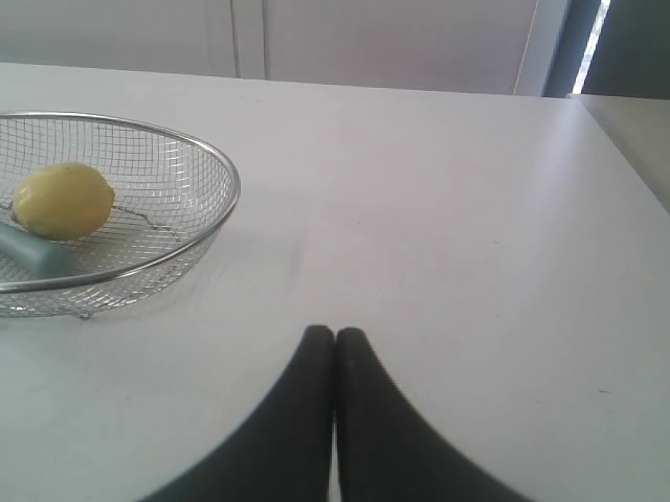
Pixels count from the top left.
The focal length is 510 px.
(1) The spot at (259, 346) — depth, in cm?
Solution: approximately 32.8cm
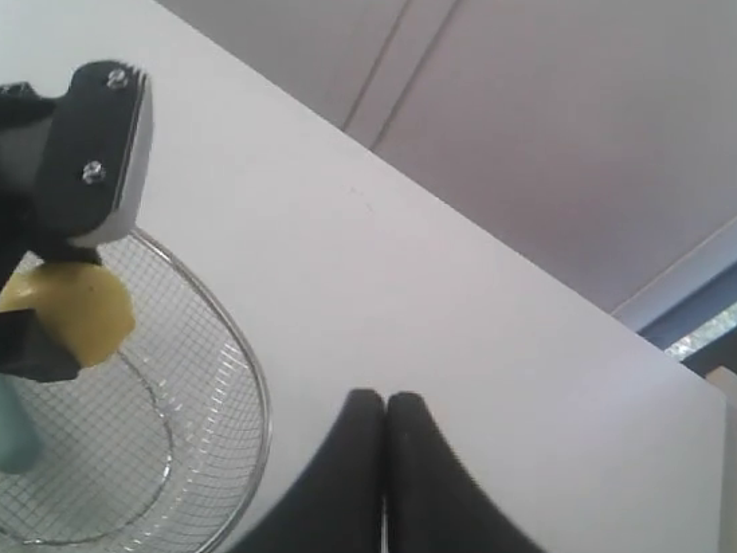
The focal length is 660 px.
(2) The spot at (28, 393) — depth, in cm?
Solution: approximately 42.6cm
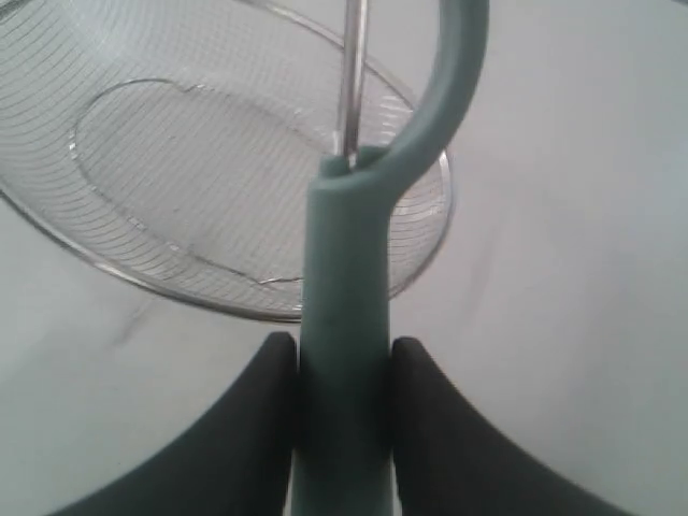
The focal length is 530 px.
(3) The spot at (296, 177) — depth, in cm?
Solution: approximately 38.0cm
